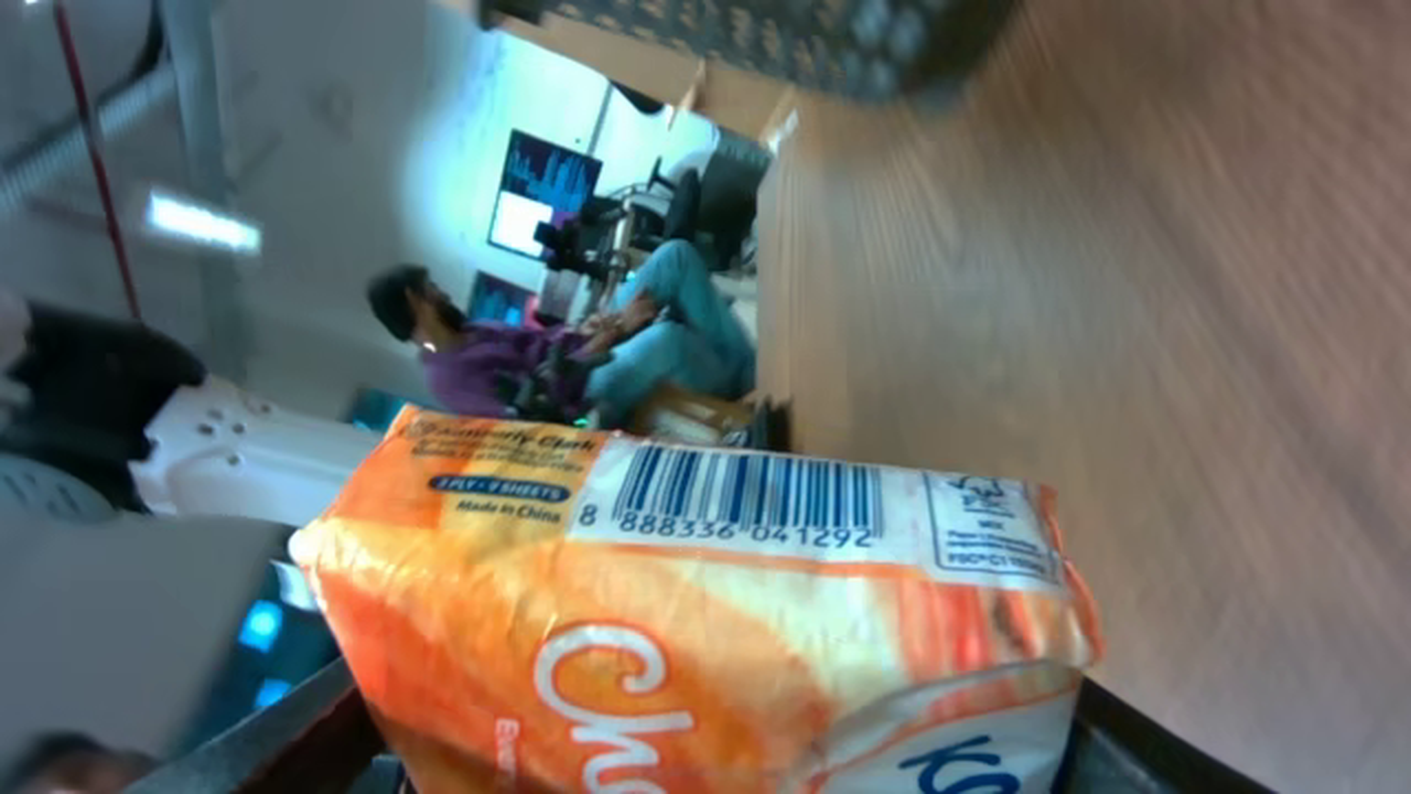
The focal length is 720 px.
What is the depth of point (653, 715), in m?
0.062
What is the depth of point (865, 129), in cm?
63.5
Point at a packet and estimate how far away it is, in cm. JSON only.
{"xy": [640, 616], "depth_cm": 6.2}
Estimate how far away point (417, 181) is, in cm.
382.5
